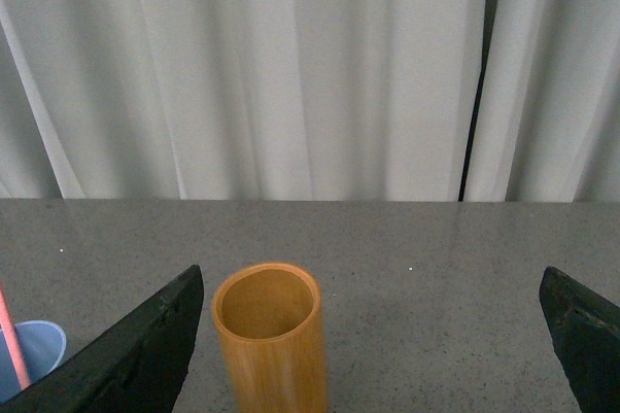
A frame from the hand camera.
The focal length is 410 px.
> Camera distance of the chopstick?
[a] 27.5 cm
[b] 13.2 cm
a
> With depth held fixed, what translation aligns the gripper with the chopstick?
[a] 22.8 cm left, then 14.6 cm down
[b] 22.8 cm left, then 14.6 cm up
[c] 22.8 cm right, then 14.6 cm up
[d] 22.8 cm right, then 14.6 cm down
a
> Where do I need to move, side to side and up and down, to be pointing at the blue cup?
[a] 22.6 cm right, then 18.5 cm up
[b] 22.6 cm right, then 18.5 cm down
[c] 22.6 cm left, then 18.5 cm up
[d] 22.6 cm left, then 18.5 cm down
d
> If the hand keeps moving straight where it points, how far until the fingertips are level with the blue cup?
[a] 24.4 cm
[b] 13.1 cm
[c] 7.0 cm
b
